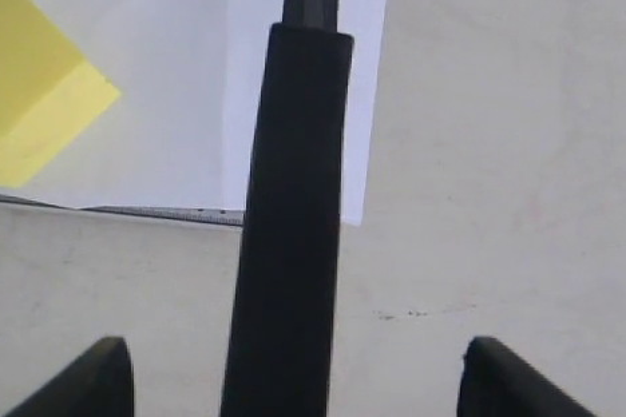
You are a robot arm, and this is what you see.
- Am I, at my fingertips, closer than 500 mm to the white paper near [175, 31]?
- Yes.
